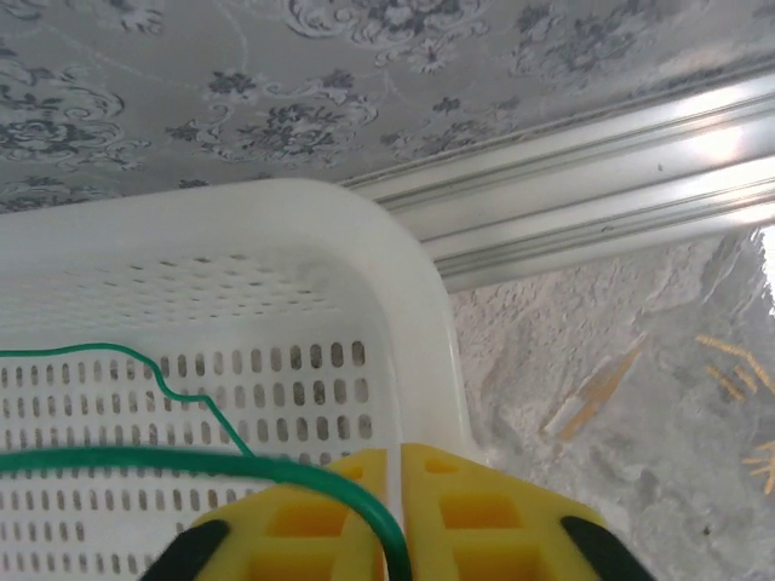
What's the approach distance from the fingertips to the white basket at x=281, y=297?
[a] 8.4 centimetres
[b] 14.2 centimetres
[a]
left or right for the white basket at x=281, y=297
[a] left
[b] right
[a]
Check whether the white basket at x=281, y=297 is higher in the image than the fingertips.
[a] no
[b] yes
[b]
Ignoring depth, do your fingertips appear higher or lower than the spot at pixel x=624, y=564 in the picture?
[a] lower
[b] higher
[b]
